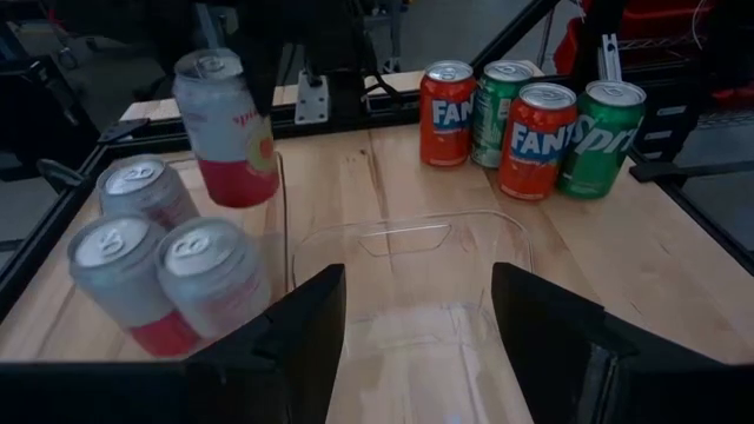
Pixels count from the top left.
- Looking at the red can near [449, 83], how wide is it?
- 58 millimetres
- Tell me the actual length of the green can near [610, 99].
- 127 millimetres
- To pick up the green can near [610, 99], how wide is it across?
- 57 millimetres
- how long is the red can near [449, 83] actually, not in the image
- 125 millimetres
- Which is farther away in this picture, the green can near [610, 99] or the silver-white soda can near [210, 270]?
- the green can
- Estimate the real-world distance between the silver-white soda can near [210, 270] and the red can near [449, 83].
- 313 millimetres
